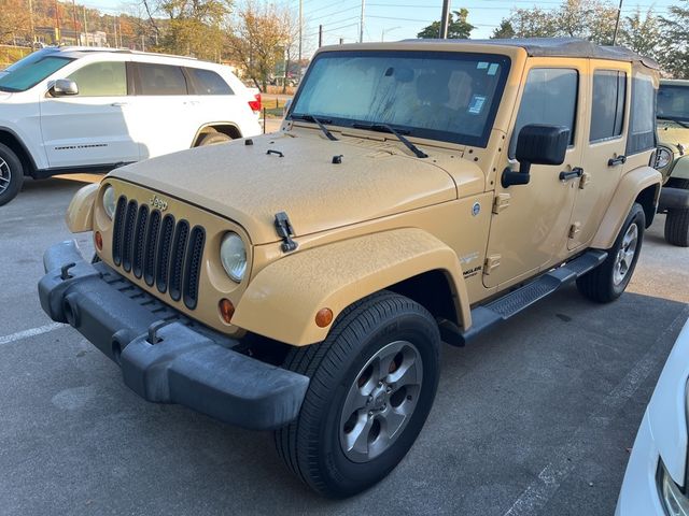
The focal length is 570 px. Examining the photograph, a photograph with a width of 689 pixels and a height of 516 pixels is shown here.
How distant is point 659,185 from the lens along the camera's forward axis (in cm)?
512

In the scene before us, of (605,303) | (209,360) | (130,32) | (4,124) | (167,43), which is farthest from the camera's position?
(130,32)

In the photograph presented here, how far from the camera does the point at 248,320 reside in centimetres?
211

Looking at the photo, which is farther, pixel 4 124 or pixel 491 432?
pixel 4 124

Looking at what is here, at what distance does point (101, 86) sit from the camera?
25.3 feet

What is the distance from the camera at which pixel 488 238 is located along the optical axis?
324 cm

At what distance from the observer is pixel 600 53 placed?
13.1 ft

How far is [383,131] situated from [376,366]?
5.07 feet

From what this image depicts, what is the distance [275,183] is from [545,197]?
6.08 feet

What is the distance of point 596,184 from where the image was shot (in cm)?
423

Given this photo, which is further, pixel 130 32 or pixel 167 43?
pixel 130 32

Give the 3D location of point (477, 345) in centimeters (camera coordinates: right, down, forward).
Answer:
(95, 63, 407)

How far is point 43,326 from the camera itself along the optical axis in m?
4.00

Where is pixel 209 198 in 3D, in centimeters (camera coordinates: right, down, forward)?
(-59, -26, 248)

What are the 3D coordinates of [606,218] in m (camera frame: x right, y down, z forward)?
(2.08, -0.31, 4.52)

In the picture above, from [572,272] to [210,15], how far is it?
24687mm

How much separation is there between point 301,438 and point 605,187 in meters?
3.30

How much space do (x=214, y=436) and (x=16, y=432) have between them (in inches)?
39.0

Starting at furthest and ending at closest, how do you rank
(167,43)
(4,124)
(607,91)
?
(167,43), (4,124), (607,91)

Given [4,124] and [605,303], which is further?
[4,124]

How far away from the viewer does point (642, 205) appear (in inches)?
205

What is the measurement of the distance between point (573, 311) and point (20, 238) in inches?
215

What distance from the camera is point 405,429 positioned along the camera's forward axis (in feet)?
8.98
